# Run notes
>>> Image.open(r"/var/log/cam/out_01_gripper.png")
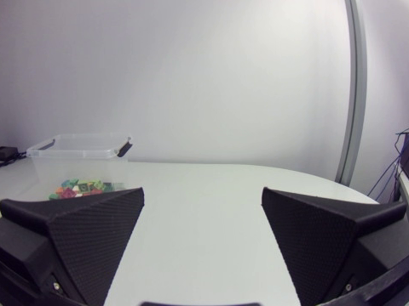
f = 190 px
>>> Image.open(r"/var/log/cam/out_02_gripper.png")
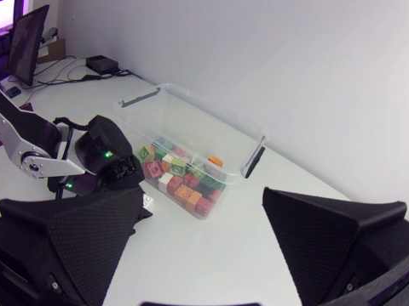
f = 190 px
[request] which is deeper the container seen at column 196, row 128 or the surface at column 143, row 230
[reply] container seen at column 196, row 128
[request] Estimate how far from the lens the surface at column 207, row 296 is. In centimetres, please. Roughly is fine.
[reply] 27
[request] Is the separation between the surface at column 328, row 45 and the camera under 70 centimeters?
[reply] yes
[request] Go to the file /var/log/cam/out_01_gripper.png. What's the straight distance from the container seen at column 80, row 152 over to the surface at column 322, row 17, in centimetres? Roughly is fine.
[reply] 105
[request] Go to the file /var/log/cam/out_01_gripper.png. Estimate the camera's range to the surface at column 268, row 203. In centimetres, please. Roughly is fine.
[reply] 10
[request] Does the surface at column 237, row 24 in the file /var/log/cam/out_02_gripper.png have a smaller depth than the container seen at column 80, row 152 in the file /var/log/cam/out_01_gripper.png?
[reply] no
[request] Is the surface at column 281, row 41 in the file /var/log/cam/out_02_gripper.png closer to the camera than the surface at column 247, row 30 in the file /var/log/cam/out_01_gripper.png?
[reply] yes
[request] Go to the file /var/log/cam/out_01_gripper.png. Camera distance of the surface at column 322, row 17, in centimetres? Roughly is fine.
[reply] 60
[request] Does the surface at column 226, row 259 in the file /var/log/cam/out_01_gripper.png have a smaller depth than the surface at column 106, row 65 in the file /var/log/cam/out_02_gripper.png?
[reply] yes
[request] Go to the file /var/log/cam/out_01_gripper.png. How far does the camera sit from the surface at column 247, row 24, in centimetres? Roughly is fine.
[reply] 64
